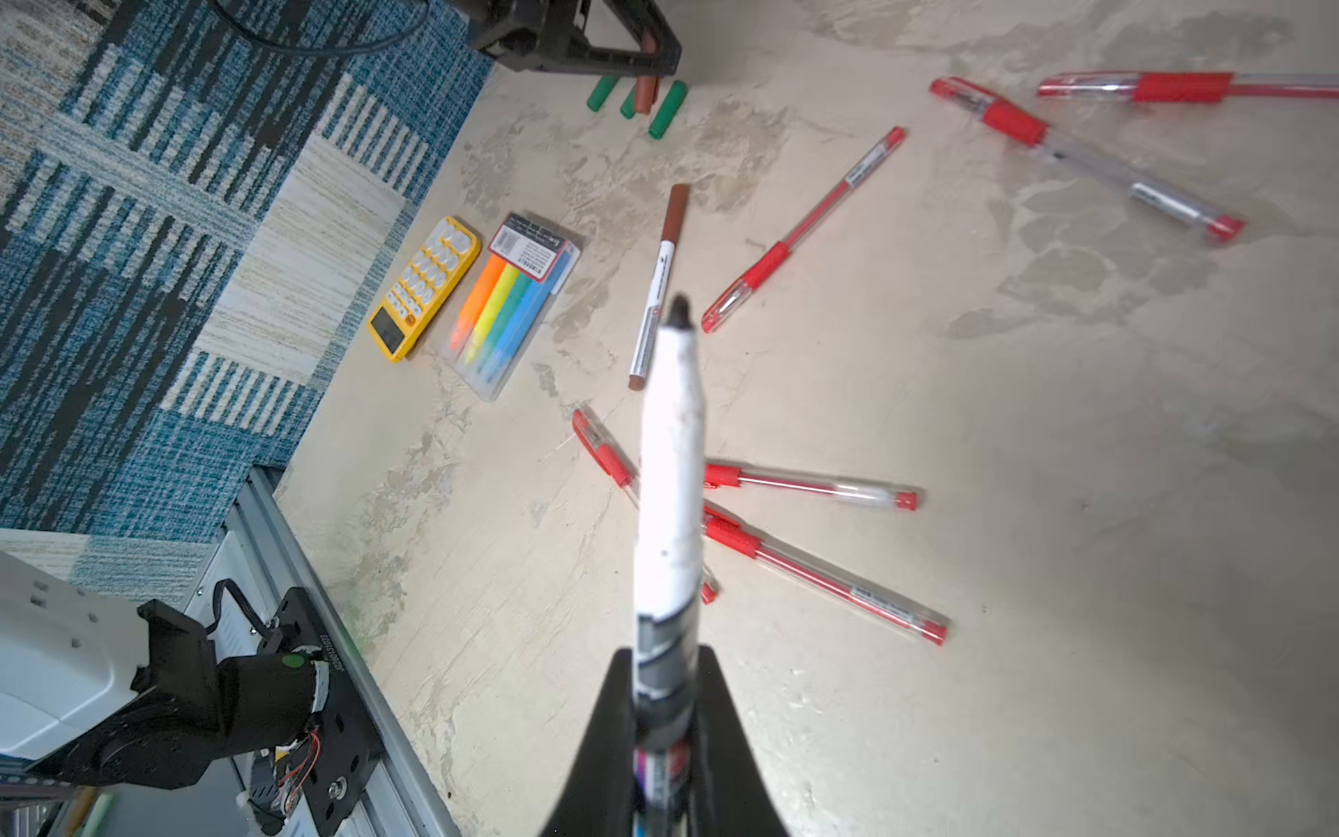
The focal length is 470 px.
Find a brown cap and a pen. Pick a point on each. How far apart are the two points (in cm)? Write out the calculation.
Brown cap: at (681, 187), depth ≈ 33.6 cm
Pen: at (671, 228), depth ≈ 33.3 cm
Gap across the image ≈ 2.9 cm
Depth gap = 33.6 - 33.3 = 0.3 cm
Straight-line distance = √(gap across the image² + depth gap²) = √(2.9² + 0.3²) = 2.9 cm
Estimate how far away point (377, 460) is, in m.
0.450
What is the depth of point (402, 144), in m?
0.579
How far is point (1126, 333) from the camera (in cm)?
19.7
